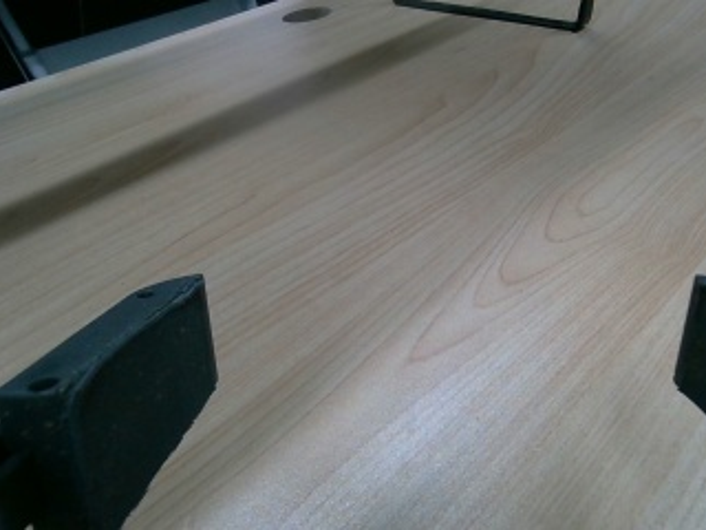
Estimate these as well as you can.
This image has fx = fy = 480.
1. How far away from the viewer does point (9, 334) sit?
19.3 cm
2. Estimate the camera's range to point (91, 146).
31.5 cm
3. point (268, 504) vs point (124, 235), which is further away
point (124, 235)
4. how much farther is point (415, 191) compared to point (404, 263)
3.5 cm
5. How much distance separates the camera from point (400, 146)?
25.2 cm
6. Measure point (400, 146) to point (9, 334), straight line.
18.8 cm
